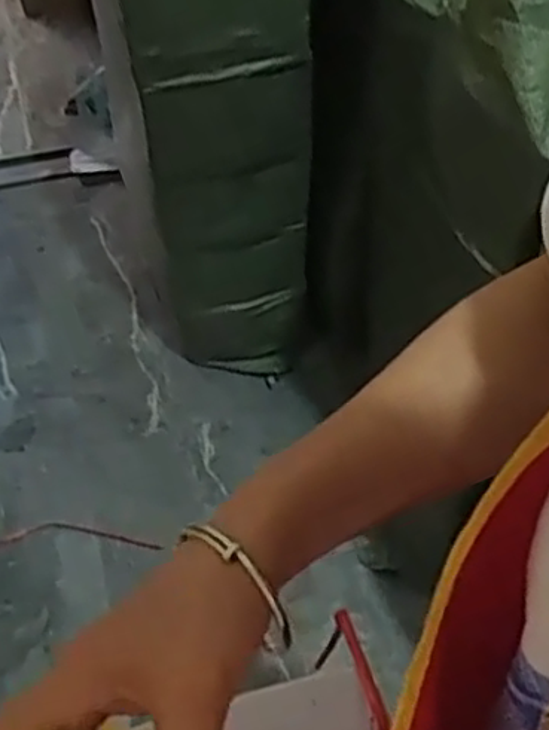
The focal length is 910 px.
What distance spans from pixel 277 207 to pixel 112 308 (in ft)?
1.656

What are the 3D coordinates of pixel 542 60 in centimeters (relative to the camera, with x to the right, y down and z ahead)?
(23.0, -26.2, 77.0)

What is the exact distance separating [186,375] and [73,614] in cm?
51.5

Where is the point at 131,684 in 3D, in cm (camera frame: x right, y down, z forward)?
(-4.7, 10.5, 30.3)

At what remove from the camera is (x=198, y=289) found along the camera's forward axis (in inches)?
63.19

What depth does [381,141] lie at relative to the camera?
1.426 metres

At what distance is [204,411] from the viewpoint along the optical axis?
1719 mm

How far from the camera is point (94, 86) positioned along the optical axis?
1.998m

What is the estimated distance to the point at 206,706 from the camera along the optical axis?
295 mm

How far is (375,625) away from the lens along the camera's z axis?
51.4 cm

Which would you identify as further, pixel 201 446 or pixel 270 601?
pixel 201 446

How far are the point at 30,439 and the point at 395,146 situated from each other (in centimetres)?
83.9

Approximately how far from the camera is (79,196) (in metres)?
2.207

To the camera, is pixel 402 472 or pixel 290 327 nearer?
pixel 402 472

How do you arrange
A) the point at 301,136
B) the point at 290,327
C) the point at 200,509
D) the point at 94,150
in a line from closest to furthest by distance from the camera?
the point at 301,136, the point at 200,509, the point at 290,327, the point at 94,150

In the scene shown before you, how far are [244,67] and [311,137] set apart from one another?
0.196 meters

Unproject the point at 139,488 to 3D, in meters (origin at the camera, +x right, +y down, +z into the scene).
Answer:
(-0.249, 0.228, 1.698)

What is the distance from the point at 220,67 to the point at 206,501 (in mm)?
716

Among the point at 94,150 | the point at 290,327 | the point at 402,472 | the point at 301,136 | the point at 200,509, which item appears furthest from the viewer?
the point at 94,150

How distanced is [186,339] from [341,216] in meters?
0.369

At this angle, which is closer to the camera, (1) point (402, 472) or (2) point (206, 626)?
(2) point (206, 626)

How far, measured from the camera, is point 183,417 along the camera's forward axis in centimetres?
169.5

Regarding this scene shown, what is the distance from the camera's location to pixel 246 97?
1.293m
